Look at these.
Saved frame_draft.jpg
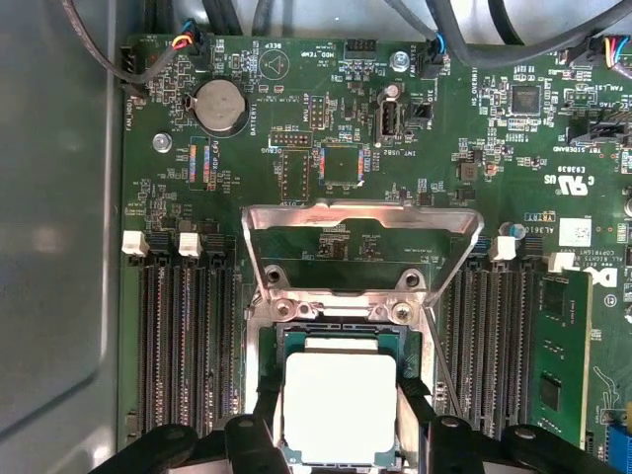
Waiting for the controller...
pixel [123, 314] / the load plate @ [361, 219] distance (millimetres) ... 104
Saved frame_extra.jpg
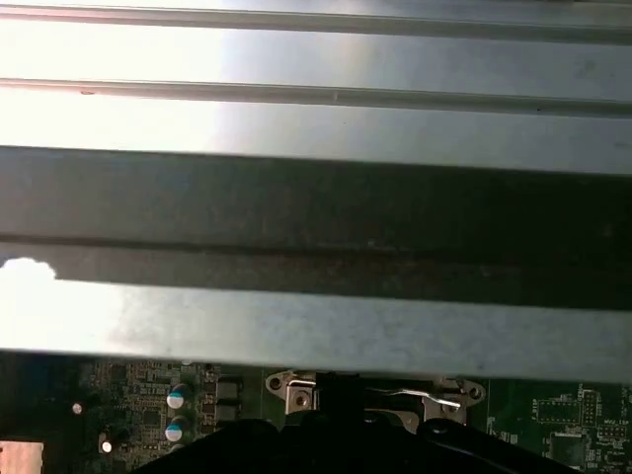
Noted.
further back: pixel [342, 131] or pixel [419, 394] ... pixel [342, 131]
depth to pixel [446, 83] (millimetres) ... 209
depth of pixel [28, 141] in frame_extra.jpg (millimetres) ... 203
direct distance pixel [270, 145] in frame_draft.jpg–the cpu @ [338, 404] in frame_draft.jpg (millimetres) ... 104
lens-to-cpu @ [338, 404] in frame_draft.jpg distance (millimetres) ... 145
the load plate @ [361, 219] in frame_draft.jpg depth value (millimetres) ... 160
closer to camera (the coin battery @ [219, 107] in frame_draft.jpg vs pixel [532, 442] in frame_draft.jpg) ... pixel [532, 442] in frame_draft.jpg
